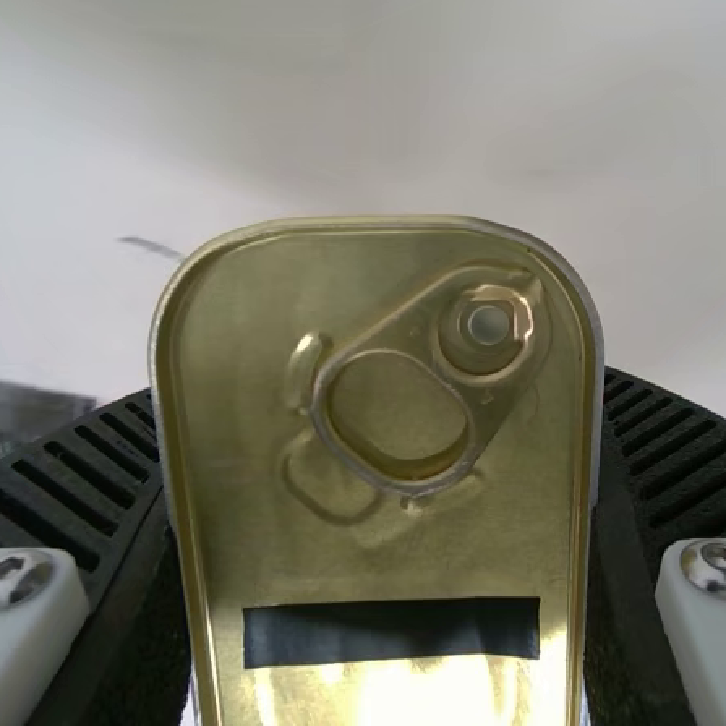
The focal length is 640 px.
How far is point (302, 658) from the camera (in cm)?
8.3
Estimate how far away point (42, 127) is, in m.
0.207
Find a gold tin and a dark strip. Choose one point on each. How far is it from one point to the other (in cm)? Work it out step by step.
Gold tin: pixel (378, 384), depth ≈ 7.7 cm
Dark strip: pixel (342, 632), depth ≈ 8.3 cm
Gap across the image ≈ 3.3 cm
Depth gap = 8.3 - 7.7 = 0.6 cm
Total distance = √(gap across the image² + depth gap²) = √(3.3² + 0.6²) = 3.4 cm
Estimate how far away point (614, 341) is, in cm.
22.1
